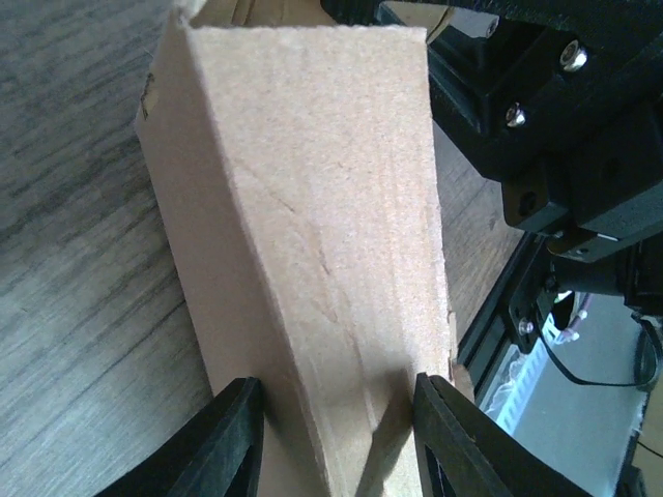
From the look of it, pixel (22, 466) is 137 mm from the camera.
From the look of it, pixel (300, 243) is 74 mm from the camera.
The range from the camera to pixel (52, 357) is 141 mm.
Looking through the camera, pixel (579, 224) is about 113 mm away.
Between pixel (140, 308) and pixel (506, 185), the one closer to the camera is pixel (506, 185).
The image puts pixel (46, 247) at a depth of 138 mm.
